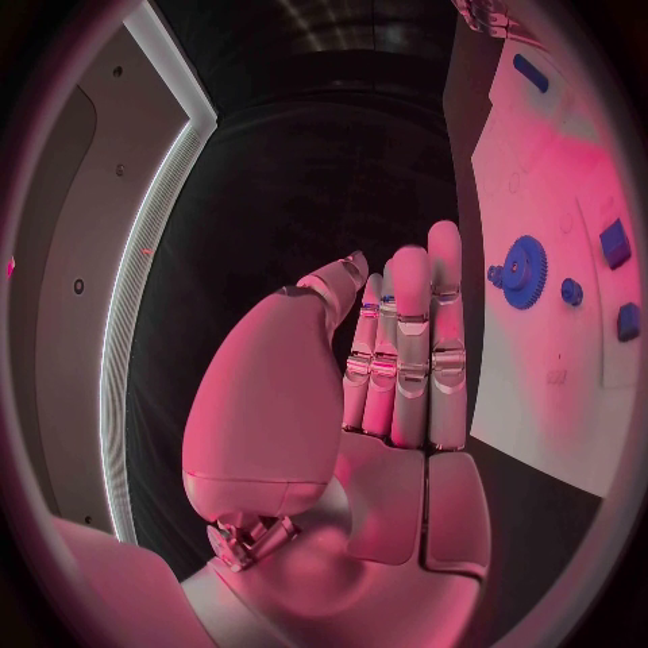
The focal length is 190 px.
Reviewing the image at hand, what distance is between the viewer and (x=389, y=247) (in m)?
0.611

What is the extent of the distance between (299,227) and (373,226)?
287 mm

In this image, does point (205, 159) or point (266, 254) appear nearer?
point (266, 254)

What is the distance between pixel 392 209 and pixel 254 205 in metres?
0.605

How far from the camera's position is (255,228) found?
72.8 centimetres

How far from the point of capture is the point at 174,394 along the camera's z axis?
2.359 ft

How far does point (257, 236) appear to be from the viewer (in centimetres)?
72.0

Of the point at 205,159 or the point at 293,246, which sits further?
the point at 205,159

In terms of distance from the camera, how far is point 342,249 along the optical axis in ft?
2.106

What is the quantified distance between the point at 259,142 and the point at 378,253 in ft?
2.898

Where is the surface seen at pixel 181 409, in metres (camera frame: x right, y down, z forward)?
(-0.714, 0.333, 0.703)

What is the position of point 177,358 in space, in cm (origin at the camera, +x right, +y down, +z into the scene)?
(-74.6, 13.3, 73.7)

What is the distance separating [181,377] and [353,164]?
112.3cm

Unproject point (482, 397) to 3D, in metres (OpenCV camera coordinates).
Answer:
(0.195, 0.073, 0.175)

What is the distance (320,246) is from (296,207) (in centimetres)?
19.6

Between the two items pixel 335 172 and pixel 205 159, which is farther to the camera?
pixel 205 159

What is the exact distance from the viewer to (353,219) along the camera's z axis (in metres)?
0.650

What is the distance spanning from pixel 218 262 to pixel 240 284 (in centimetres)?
18.4

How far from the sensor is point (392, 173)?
64.8 centimetres

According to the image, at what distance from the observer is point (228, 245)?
0.748 metres

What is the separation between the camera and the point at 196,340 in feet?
2.366
